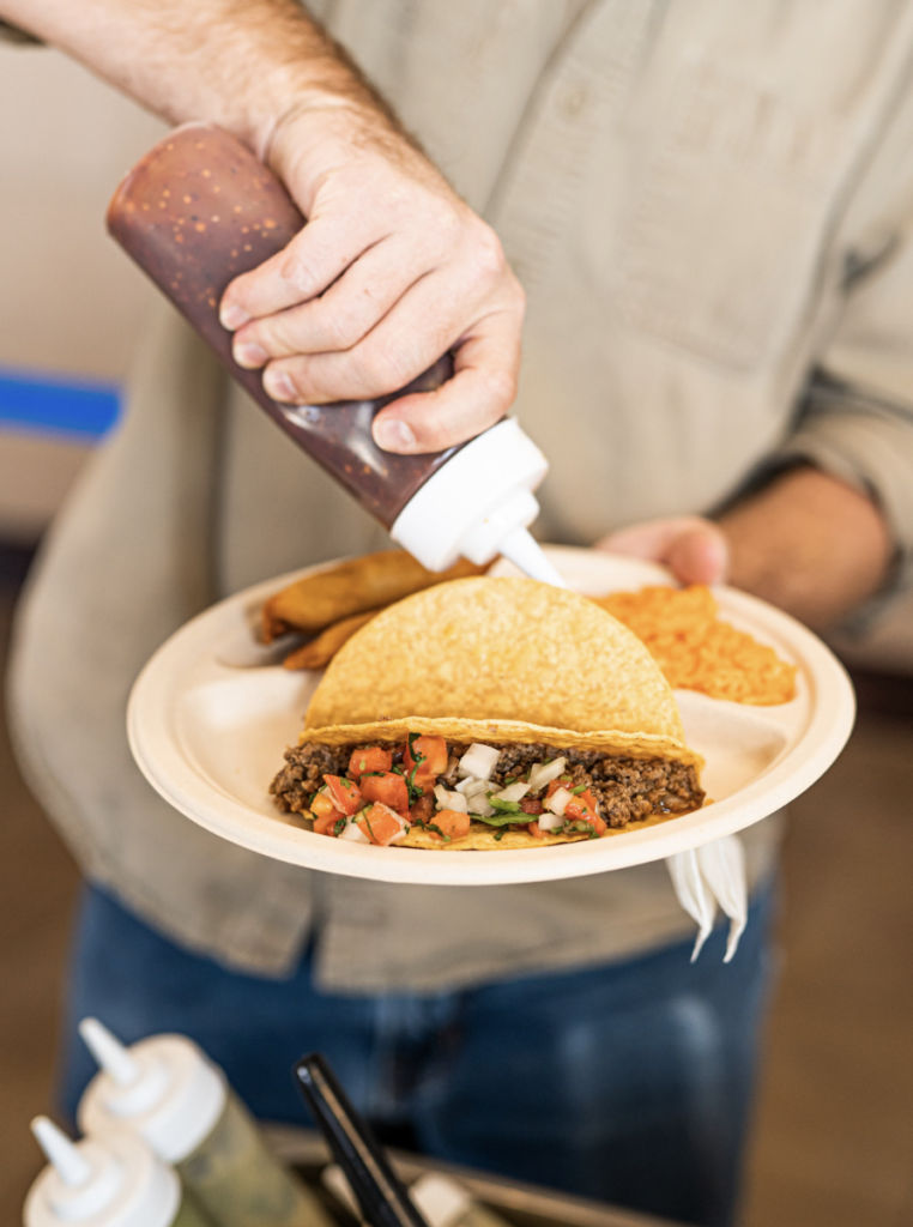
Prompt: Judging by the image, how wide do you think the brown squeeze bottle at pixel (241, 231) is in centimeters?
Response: For the brown squeeze bottle at pixel (241, 231), the width is 7 cm.

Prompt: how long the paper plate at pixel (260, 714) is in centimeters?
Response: Taking its longest dimension, the paper plate at pixel (260, 714) measures about 27 cm.

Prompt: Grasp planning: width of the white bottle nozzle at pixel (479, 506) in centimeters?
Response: The white bottle nozzle at pixel (479, 506) is approximately 6 cm in width.

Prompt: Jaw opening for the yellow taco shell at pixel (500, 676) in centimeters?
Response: The true width of the yellow taco shell at pixel (500, 676) is 12 cm.

